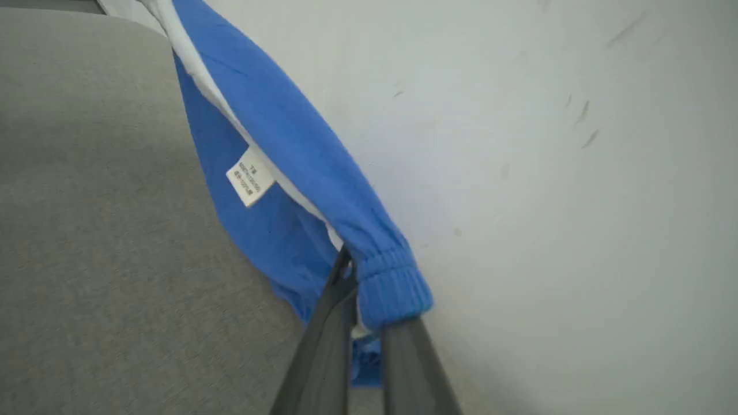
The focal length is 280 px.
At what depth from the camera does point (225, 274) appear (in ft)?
0.781

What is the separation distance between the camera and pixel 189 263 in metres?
0.230

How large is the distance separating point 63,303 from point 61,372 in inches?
1.75

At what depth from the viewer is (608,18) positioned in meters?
0.180

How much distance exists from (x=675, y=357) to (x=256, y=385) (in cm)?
33.0

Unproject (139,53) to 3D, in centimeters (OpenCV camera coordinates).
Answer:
(-35.4, -23.9, 43.1)

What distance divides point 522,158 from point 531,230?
6.9 centimetres

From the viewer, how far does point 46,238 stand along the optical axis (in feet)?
0.637

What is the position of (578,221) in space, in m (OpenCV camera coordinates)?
(0.177, 0.012, 0.234)

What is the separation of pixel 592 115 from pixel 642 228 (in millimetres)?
93

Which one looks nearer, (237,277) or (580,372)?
(237,277)

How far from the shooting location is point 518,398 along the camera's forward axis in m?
0.336

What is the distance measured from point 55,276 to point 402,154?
1.010 ft

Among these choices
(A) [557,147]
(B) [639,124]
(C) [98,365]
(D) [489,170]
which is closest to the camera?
(C) [98,365]

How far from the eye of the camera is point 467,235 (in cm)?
30.8

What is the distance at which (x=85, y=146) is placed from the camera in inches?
10.38

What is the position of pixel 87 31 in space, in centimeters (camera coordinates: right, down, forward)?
(-42.6, -26.8, 41.0)

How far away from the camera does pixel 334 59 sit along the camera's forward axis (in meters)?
0.344

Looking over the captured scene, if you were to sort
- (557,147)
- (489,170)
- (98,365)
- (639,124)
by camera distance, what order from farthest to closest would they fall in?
(489,170) > (557,147) > (639,124) > (98,365)

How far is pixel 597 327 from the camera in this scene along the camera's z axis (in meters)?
0.252

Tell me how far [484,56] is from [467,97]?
0.035 metres

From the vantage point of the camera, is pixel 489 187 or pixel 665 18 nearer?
pixel 665 18

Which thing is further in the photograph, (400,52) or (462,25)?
(400,52)
